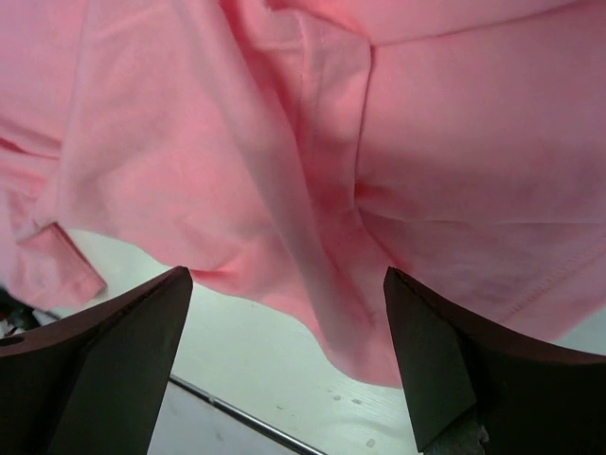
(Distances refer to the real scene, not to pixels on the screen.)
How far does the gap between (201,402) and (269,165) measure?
320 millimetres

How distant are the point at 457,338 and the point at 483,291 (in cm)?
8.9

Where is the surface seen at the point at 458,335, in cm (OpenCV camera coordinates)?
(3.4, 2.3, 8.2)

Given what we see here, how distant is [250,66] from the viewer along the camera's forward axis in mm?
133

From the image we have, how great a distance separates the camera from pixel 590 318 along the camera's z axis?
14.4 centimetres

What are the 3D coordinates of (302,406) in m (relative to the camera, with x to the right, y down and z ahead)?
(-0.001, 0.137, 0.293)

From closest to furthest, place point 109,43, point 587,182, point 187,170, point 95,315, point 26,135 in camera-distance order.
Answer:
point 95,315
point 587,182
point 109,43
point 187,170
point 26,135

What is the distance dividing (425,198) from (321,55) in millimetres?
66

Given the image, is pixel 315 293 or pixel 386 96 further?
pixel 315 293

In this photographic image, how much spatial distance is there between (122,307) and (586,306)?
164mm

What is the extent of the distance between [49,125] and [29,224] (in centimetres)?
9.1

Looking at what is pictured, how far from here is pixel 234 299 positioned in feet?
0.808

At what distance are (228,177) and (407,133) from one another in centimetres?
8.1

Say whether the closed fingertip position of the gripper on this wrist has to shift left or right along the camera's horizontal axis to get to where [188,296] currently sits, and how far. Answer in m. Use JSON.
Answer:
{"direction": "left", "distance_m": 0.039}

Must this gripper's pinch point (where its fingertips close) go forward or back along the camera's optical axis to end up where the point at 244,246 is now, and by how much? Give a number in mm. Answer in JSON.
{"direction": "forward", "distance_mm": 47}

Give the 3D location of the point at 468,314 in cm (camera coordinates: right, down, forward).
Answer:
(4.3, 2.1, 9.5)

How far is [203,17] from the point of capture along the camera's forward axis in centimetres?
12.3

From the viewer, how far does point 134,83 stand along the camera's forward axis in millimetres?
153

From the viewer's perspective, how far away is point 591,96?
0.345ft

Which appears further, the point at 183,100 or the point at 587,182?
the point at 183,100

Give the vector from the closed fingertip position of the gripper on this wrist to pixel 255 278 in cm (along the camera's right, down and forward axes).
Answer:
(-2.0, 0.8, 5.7)

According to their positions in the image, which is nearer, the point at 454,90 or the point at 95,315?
the point at 95,315

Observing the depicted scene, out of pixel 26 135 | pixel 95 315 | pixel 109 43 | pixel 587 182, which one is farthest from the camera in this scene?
pixel 26 135

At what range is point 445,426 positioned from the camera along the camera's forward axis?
3.44 inches

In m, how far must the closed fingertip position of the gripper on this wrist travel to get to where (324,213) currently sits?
0.034

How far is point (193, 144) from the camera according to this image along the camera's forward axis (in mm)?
166

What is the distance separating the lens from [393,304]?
0.136 m
